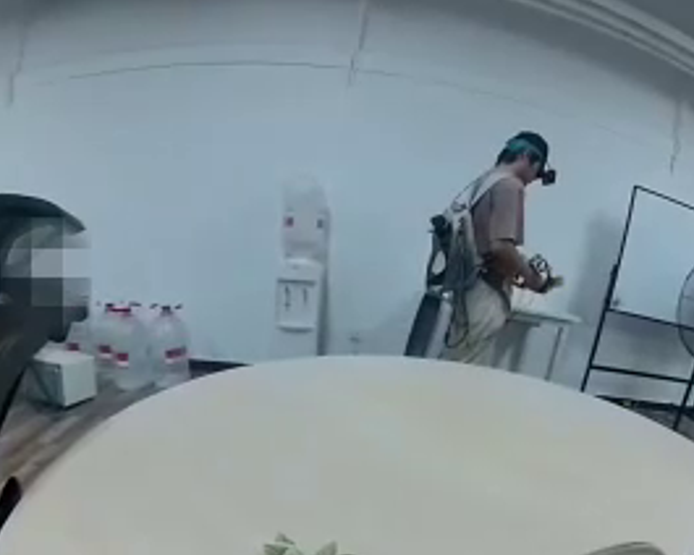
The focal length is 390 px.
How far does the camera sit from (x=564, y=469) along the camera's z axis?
0.429 m

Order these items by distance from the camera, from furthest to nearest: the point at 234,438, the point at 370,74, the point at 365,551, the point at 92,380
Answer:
the point at 370,74, the point at 92,380, the point at 234,438, the point at 365,551

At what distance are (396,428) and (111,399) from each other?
2.354 meters

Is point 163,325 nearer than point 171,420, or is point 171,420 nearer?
point 171,420

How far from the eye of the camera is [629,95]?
2593 mm

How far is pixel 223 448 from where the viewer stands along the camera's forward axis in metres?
0.438

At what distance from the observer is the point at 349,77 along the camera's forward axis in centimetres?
264.2

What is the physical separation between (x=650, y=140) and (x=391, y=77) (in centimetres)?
194.6

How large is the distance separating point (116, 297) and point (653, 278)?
3.811 m

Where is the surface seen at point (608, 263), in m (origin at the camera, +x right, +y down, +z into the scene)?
(1.937, -0.219, 2.691)

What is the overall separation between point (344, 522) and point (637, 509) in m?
0.358

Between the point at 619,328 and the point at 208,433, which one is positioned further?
the point at 619,328

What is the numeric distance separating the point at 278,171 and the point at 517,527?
103.33 inches

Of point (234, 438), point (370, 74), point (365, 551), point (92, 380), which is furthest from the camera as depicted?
point (370, 74)

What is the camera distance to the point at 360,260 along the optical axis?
2.732 m

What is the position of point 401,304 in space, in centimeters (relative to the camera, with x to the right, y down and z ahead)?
(37.5, 18.1, 275.2)

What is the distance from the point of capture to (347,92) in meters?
2.650

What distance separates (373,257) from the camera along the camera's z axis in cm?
273.2

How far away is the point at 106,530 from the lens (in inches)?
10.99

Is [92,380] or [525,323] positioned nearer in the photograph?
[92,380]

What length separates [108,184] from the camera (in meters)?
2.710

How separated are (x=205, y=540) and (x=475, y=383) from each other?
2.018ft

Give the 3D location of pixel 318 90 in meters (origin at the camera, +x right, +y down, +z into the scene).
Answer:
(-0.199, -1.210, 2.649)
